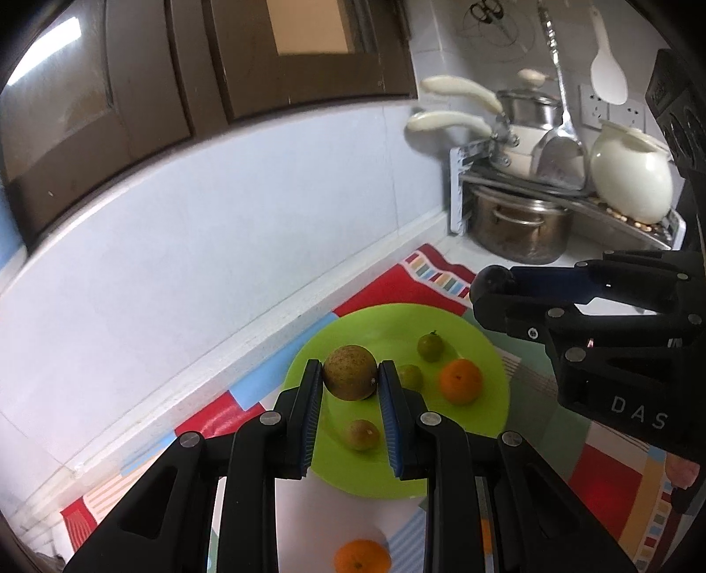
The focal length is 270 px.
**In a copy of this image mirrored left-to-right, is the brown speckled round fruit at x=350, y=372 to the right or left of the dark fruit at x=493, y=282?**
Right.

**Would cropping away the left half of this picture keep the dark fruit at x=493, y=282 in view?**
Yes.

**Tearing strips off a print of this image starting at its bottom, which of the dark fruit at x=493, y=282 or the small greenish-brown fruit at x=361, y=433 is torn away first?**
The small greenish-brown fruit.

